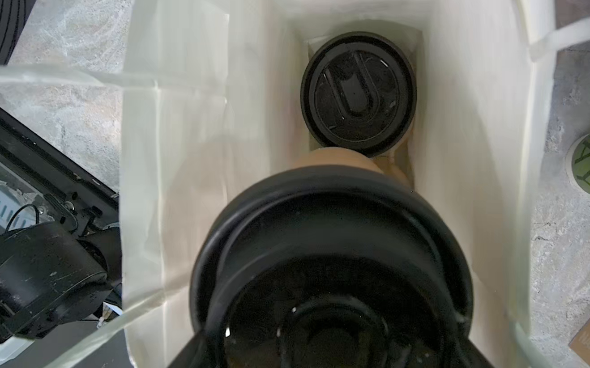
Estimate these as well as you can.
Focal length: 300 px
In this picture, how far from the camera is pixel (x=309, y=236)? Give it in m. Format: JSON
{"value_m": 0.077}
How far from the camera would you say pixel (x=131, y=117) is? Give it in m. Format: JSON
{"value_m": 0.126}
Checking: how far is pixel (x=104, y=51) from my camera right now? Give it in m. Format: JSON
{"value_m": 0.399}
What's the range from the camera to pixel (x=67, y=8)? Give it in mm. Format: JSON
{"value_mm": 403}
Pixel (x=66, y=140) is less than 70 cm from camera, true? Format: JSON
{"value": true}
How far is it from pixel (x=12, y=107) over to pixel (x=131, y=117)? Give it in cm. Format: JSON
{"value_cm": 44.2}
